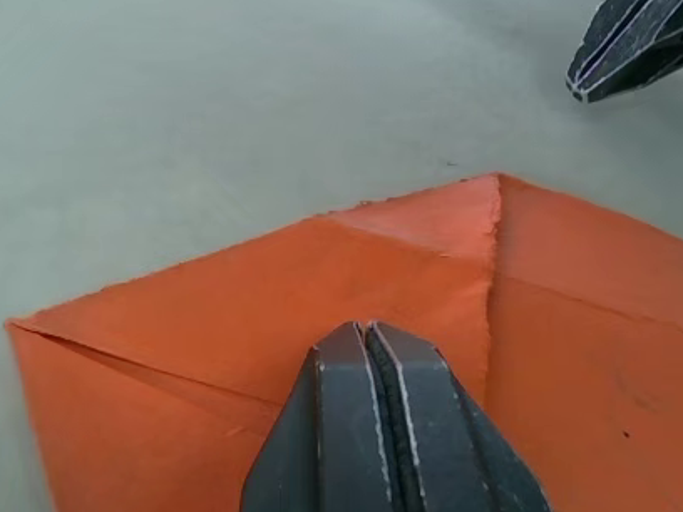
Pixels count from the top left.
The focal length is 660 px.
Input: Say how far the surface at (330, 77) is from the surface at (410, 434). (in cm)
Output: 10.9 centimeters
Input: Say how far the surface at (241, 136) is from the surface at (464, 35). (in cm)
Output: 7.1 centimeters
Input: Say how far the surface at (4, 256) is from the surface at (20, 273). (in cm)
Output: 0.5 centimeters
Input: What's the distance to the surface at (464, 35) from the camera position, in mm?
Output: 175 millimeters
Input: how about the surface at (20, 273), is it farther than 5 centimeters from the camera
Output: yes
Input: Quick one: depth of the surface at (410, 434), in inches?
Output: 2.5 inches
